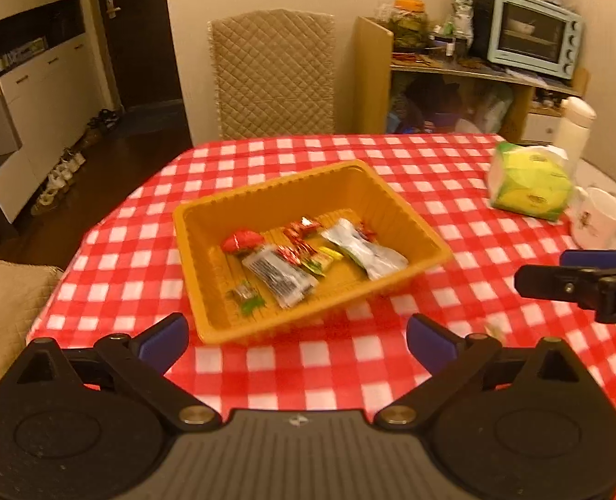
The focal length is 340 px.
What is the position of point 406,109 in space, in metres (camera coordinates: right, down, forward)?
(0.387, -0.542, 1.219)

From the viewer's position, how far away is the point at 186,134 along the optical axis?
229.9 centimetres

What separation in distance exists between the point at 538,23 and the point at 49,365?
150.5cm

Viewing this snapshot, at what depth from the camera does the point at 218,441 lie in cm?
5.4

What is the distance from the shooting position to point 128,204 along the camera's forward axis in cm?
52.4

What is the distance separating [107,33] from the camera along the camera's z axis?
220.7cm

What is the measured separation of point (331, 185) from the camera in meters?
0.475

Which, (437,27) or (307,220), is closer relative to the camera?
(307,220)

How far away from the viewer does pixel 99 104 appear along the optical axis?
2.446m

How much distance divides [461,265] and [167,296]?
376 mm

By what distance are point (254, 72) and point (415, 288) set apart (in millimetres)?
978

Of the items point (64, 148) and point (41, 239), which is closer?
point (41, 239)

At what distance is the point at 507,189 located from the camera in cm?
46.8

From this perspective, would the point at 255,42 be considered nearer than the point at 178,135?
Yes

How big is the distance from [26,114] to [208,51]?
1.441 metres

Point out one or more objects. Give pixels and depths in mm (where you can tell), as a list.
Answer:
- checked tablecloth [445,200]: 518 mm
- orange tray [196,236]

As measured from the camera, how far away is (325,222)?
1.581 ft

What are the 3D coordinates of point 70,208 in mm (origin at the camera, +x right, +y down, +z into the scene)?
(-1455, -239, 1731)
